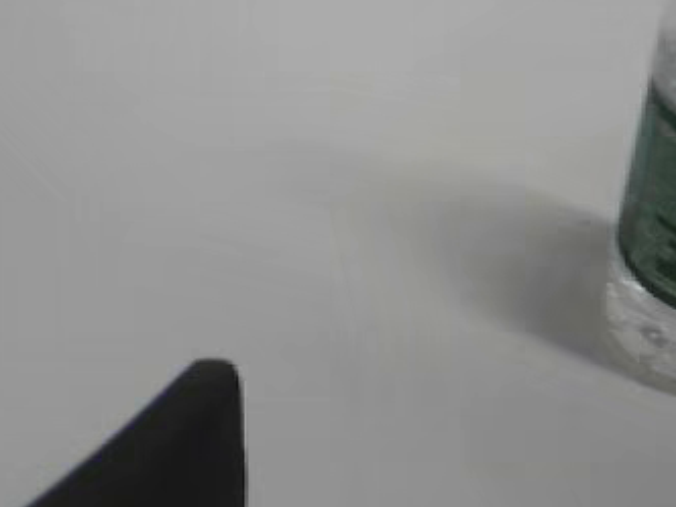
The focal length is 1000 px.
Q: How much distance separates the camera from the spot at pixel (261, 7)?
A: about 41.4 centimetres
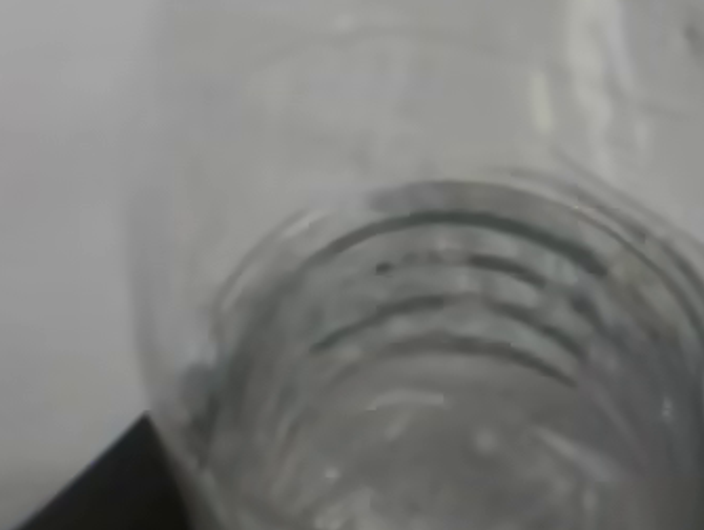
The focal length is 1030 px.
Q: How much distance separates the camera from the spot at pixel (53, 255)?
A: about 23.9 centimetres
